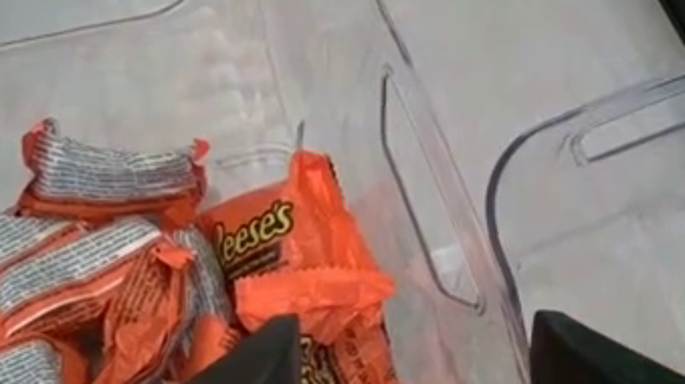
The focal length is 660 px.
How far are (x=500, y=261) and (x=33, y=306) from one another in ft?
0.496

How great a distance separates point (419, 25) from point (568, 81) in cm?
7.7

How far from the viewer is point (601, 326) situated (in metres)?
0.265

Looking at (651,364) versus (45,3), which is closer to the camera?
(651,364)

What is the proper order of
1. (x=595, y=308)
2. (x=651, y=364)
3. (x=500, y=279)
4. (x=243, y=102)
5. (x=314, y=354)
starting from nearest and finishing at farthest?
1. (x=651, y=364)
2. (x=500, y=279)
3. (x=314, y=354)
4. (x=595, y=308)
5. (x=243, y=102)

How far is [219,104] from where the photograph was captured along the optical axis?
29.9cm

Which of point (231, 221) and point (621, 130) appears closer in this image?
point (231, 221)

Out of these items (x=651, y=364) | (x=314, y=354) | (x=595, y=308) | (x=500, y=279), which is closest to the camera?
(x=651, y=364)

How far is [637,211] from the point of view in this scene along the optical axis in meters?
0.289

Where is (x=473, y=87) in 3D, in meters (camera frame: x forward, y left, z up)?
(0.312, -0.062, 0.049)

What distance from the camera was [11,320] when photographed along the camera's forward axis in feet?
0.690

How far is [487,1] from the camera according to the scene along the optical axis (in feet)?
1.100

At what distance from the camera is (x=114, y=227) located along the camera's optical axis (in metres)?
0.240

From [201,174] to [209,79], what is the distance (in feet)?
0.205

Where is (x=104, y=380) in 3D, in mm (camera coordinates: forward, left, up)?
(208, 77, -61)

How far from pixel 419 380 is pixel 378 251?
0.055 metres

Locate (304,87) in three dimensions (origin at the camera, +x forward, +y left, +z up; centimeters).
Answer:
(30.6, 1.8, 4.7)

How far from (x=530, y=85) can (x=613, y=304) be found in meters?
0.110

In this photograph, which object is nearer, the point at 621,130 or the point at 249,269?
the point at 249,269

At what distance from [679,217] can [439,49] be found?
0.441ft

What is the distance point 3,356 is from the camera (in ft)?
0.649

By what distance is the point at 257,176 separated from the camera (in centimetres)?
28.4

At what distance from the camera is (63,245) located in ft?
0.767
